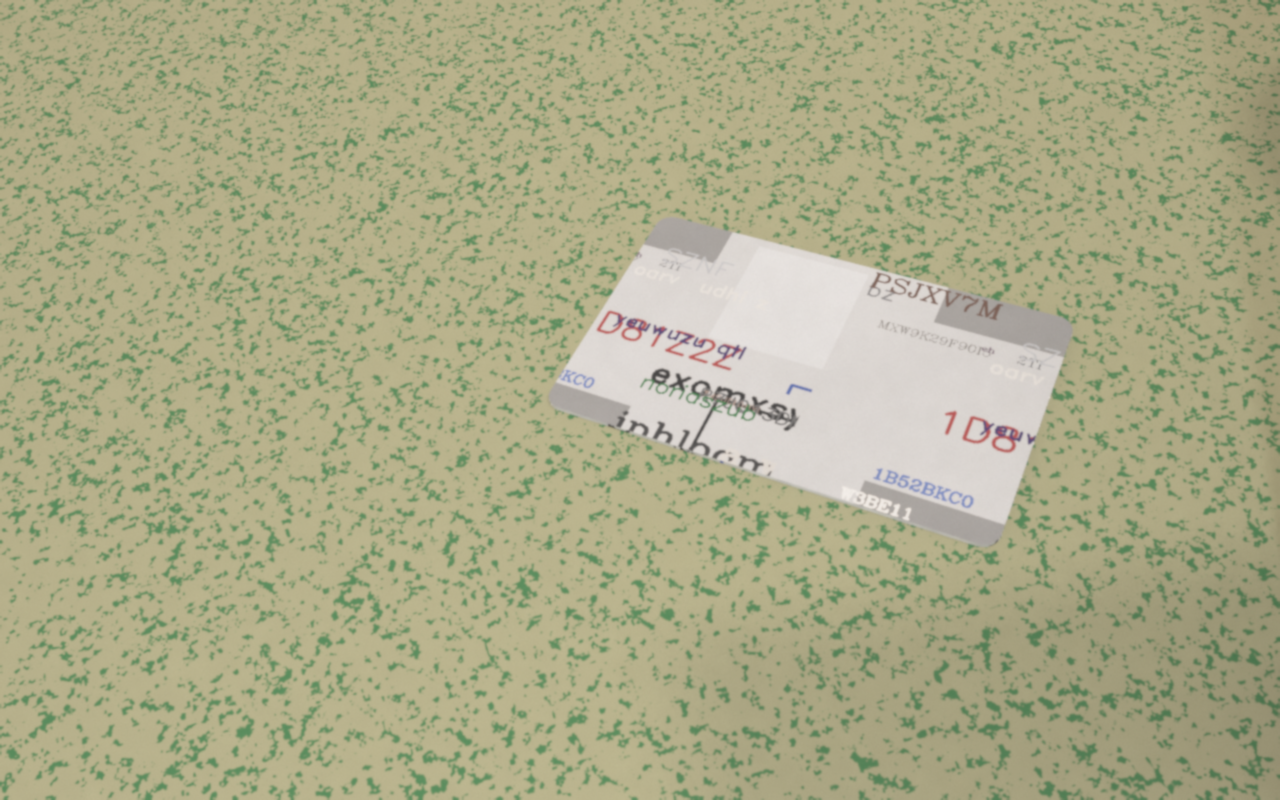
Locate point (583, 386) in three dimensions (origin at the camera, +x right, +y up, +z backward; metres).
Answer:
(-0.011, 0.003, -0.241)

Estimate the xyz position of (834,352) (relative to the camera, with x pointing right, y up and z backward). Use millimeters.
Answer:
(37, 9, -240)

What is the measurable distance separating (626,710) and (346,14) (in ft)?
0.68

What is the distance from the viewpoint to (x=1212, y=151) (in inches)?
10.41

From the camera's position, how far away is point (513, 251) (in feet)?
0.87

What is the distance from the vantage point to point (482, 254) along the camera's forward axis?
0.27 metres

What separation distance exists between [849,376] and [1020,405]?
0.03 metres

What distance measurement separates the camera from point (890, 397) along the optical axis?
232 mm

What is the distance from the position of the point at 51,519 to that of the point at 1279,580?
0.21 metres

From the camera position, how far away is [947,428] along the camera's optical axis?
0.743 feet

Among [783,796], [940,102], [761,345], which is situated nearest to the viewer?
[783,796]

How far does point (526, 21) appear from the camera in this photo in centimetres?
31.6

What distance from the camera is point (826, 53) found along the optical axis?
0.30m

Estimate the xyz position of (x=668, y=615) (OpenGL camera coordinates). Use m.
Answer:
(0.005, -0.036, -0.210)

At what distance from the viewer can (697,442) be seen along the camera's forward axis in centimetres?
23.0

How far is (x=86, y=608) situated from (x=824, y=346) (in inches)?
5.55

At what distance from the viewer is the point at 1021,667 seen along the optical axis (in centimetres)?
19.8

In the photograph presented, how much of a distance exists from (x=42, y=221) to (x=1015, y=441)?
0.22 meters

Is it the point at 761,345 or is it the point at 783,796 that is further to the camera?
the point at 761,345

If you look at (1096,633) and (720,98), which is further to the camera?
(720,98)

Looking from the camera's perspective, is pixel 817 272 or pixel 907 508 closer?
pixel 907 508

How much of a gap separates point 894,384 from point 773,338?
25mm

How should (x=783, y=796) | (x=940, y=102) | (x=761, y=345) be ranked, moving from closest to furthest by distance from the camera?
1. (x=783, y=796)
2. (x=761, y=345)
3. (x=940, y=102)
